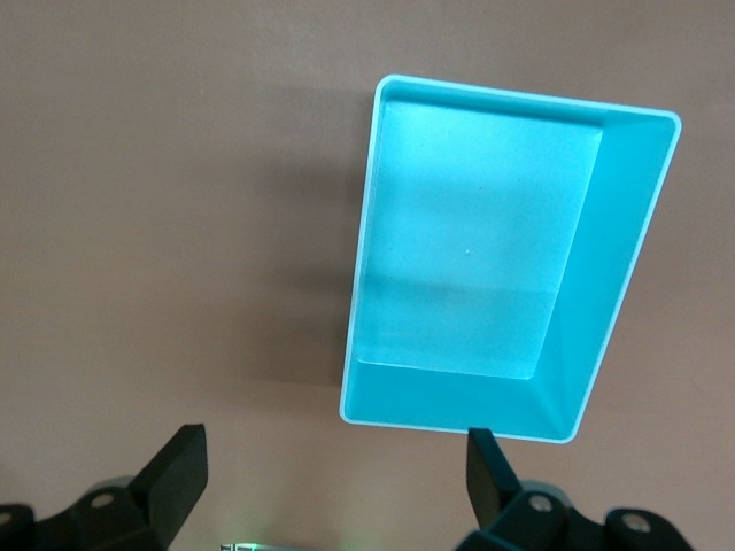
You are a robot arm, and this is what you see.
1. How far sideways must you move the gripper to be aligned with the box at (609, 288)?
right 23 cm
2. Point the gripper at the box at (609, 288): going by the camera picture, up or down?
up
